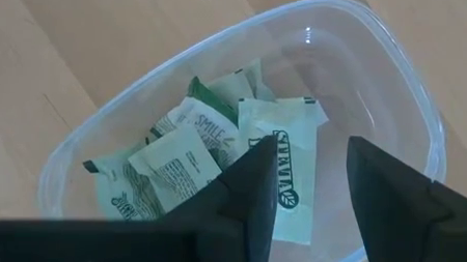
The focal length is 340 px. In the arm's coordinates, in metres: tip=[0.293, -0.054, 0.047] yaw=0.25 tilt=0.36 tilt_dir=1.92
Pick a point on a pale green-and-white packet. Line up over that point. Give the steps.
Pale green-and-white packet: pixel (291, 117)
Going straight down, the gripper lands at: (308, 140)
Offset right in the image: about -0.007 m
Offset up in the image: about 0.009 m
Image right, in the arm's axes = (cos(yaw), sin(yaw)) = (cos(0.25), sin(0.25)) = (0.969, 0.247)
Image up, in the arm's axes = (-sin(yaw), cos(yaw)) = (-0.247, 0.969)
Move = offset right * image right + offset up * image up = -0.007 * (0.969, 0.247) + 0.009 * (-0.247, 0.969) = (-0.009, 0.007) m
Goal = tip + move = (0.293, -0.054) + (-0.009, 0.007) = (0.284, -0.047) m
Length of the move = sqrt((-0.009)^2 + 0.007^2) = 0.011 m
Lined up before moving (within 0.02 m)? 0.011 < 0.02, so yes
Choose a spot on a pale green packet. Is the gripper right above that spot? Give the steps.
Pale green packet: pixel (202, 111)
Going straight down, the gripper lands at: (308, 140)
Offset right in the image: about -0.046 m
Offset up in the image: about 0.011 m
Image right, in the arm's axes = (cos(yaw), sin(yaw)) = (cos(0.25), sin(0.25)) = (0.969, 0.247)
Image up, in the arm's axes = (-sin(yaw), cos(yaw)) = (-0.247, 0.969)
Move = offset right * image right + offset up * image up = -0.046 * (0.969, 0.247) + 0.011 * (-0.247, 0.969) = (-0.047, -0.001) m
Goal = tip + move = (0.293, -0.054) + (-0.047, -0.001) = (0.246, -0.055) m
Length of the move = sqrt((-0.047)^2 + (-0.001)^2) = 0.047 m
Lined up (within 0.02 m)? 0.047 >= 0.02, so no
